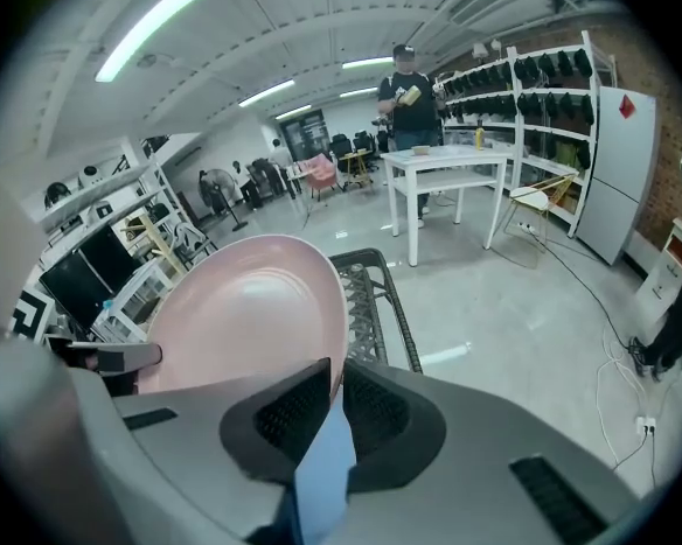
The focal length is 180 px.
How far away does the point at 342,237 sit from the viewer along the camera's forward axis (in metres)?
1.975

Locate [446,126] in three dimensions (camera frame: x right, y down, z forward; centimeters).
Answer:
(202.9, -281.5, 251.3)

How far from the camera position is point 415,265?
4.326 feet

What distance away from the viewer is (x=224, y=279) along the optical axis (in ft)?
0.628

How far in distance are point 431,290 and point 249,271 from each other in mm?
1178

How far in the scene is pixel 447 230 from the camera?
5.149ft

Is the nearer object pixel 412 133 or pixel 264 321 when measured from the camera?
pixel 264 321

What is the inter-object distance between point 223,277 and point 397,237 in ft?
5.540

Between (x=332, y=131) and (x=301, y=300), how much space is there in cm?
643.9

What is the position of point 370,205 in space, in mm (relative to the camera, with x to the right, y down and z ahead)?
(441, -989, 2504)

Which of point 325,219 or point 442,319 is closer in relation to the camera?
point 442,319

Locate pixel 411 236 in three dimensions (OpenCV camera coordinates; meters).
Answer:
(0.488, -0.251, 1.157)

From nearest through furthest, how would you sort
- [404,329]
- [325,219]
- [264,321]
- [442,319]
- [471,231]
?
[264,321]
[404,329]
[442,319]
[471,231]
[325,219]

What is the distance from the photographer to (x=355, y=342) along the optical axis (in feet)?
1.004

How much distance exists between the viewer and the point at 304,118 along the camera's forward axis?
14.276ft

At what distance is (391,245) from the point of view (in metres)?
1.613

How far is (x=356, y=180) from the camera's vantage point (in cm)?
315.4

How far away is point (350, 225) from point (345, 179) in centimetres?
227.1

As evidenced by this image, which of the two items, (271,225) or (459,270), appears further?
(271,225)

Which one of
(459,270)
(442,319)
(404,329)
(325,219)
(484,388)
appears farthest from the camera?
(325,219)

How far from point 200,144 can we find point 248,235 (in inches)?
147.25

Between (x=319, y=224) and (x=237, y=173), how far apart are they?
12.100 feet

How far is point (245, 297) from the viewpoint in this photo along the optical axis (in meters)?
0.182
